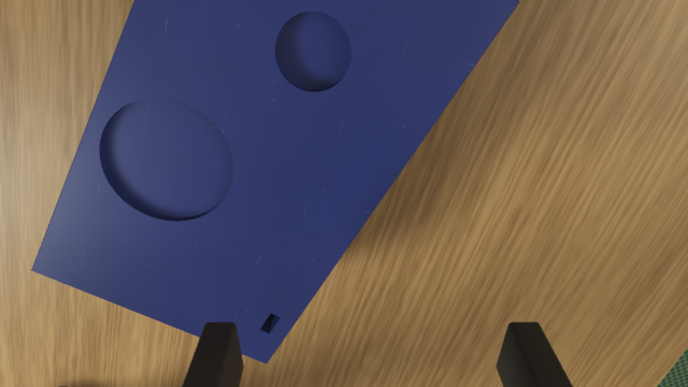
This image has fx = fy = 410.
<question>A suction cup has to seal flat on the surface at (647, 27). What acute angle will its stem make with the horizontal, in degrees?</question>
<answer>90°</answer>
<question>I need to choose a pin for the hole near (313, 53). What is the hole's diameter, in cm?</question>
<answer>2.7 cm</answer>
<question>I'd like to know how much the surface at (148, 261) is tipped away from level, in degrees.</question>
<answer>0°</answer>
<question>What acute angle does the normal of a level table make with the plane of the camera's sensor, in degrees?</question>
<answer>66°</answer>
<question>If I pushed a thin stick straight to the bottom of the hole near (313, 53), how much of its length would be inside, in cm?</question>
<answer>0.5 cm</answer>
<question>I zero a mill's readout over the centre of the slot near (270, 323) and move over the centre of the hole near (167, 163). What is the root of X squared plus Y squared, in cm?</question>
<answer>8.6 cm</answer>
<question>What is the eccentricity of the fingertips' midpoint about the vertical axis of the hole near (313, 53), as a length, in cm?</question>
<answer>8.9 cm</answer>
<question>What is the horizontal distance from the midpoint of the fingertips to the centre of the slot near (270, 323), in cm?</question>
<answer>5.2 cm</answer>
